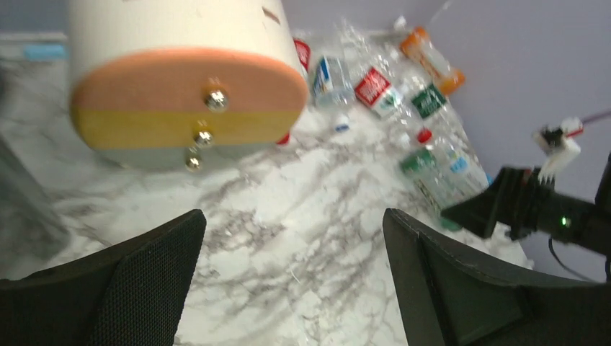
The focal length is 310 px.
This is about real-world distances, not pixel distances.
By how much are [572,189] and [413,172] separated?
14.61 inches

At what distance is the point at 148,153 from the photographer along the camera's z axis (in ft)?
1.19

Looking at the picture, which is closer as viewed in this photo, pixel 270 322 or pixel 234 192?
pixel 270 322

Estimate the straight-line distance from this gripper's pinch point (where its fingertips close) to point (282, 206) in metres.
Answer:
0.36

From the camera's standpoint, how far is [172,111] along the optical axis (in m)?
0.29

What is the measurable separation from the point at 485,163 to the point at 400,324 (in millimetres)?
502

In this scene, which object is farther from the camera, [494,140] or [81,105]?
[494,140]

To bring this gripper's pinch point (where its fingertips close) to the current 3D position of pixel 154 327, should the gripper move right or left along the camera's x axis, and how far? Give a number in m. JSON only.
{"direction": "left", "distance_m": 0.042}

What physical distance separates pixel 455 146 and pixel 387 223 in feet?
1.90

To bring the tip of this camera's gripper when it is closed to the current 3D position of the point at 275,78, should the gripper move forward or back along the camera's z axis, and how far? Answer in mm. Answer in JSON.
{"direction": "forward", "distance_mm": 137}

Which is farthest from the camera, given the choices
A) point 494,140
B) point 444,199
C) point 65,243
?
point 494,140

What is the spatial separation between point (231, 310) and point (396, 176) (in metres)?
0.40

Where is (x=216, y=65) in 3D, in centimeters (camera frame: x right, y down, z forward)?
(-7.3, -8.9, 24.9)

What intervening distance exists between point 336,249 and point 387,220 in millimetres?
389

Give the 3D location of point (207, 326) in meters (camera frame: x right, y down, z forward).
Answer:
(-0.131, 0.194, 0.402)

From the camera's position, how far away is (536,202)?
0.39 meters

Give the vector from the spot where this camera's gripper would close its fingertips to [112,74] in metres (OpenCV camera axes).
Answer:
(-0.138, -0.095, 0.082)

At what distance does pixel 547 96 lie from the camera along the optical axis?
0.67m

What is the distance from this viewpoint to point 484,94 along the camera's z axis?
0.77 meters

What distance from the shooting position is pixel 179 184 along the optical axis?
1.452 ft

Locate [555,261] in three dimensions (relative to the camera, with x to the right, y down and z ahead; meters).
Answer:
(0.584, 0.199, 0.729)

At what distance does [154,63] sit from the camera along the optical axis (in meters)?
0.23

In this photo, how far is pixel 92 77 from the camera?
23.1cm

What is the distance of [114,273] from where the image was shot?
0.08 m

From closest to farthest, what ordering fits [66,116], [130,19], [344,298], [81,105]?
[130,19] < [81,105] < [66,116] < [344,298]

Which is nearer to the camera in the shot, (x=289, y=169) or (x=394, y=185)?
(x=289, y=169)

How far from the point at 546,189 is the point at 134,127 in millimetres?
481
